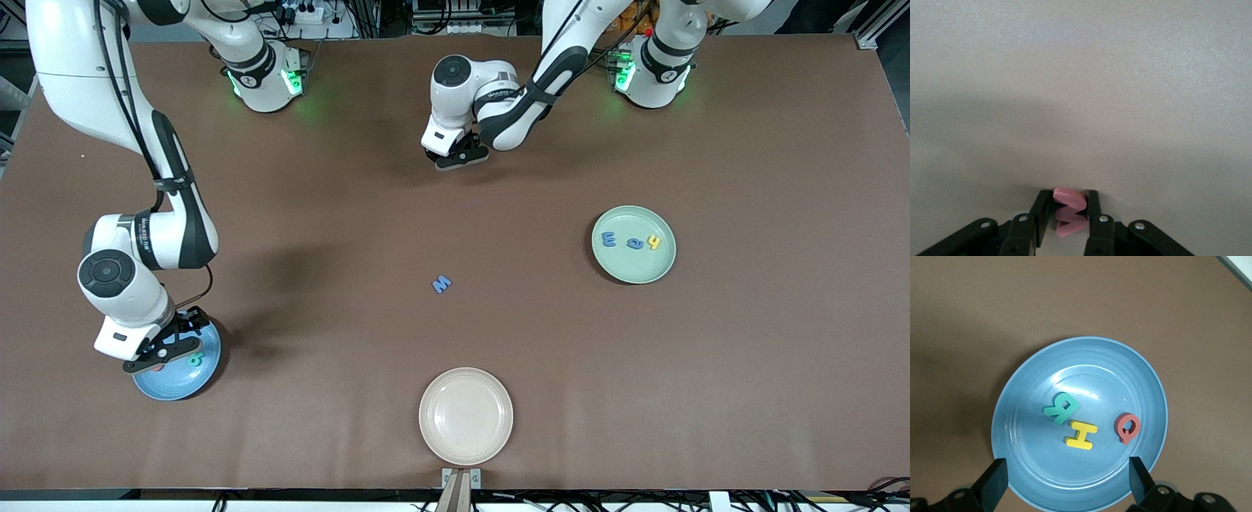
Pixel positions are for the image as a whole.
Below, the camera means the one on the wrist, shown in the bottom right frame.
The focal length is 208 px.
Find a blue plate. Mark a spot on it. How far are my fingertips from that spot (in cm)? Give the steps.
Where the fingertips would meet: pixel (1068, 459), depth ≈ 16.4 cm
Blue plate: pixel (1033, 470), depth ≈ 22.4 cm
Ahead = object depth - fingertip depth = 22.4 - 16.4 = 6.0 cm
Right of the fingertips ≈ -4.2 cm
Down from the fingertips ≈ 3.3 cm
Straight-line distance = √(ahead² + right² + down²) = √(6.0² + (-4.2)² + 3.3²) = 8.0 cm
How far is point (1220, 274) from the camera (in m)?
0.28
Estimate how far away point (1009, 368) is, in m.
0.21
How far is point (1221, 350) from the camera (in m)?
0.29
